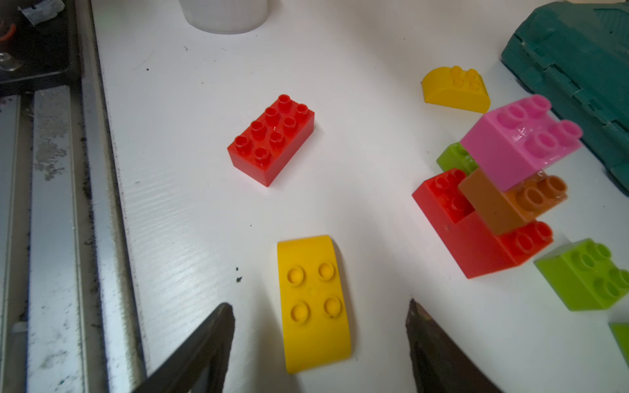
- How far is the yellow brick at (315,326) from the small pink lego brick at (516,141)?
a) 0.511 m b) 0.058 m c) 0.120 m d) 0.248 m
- c) 0.120 m
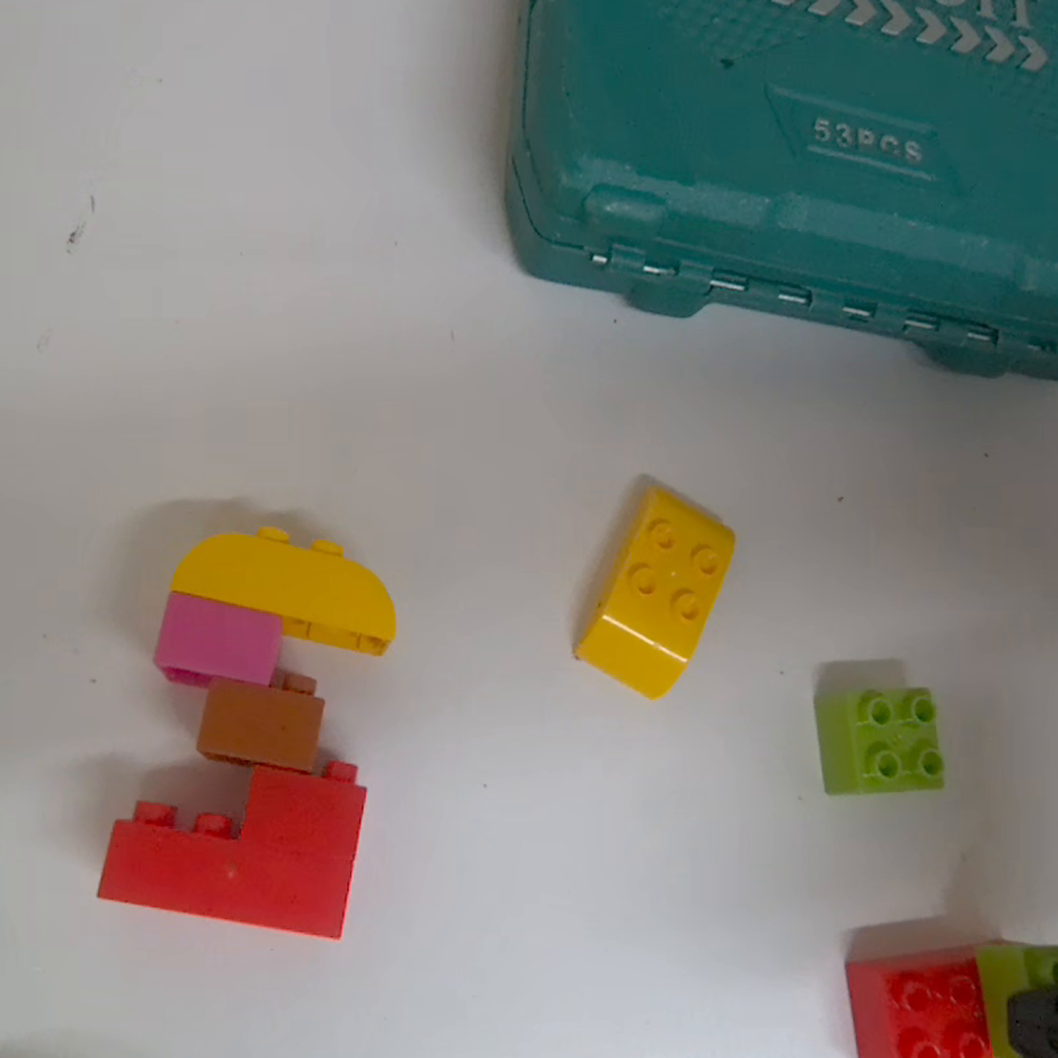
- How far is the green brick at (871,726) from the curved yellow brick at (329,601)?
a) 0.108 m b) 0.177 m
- b) 0.177 m
